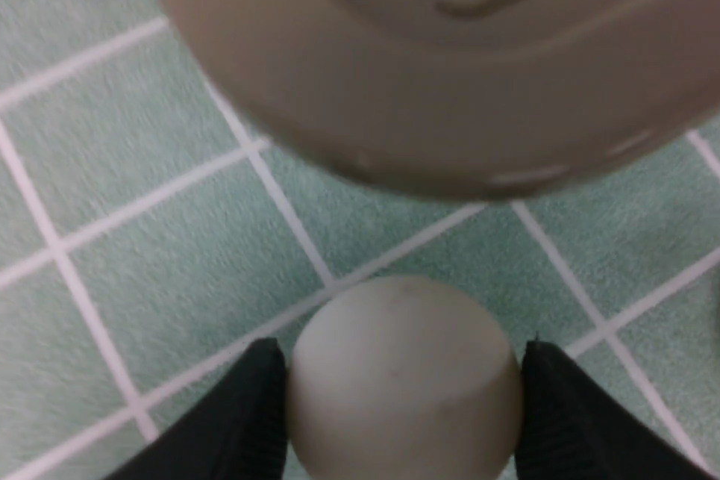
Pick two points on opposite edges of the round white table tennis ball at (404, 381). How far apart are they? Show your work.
Actual size ~ 3.7 cm
Edge pixels: (288, 381), (520, 381)
Apparent size = 520 - 288 = 232 px
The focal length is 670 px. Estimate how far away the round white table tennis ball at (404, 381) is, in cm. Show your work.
Distance from the camera = focal length * actual size / apparent size = 670 * 3.7 / 232 = 10.7 cm
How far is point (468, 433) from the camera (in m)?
0.099
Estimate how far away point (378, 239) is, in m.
0.154
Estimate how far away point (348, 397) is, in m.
0.099
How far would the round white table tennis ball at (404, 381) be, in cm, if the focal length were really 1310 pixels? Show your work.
Distance from the camera = focal length * actual size / apparent size = 1310 * 3.7 / 232 = 20.9 cm
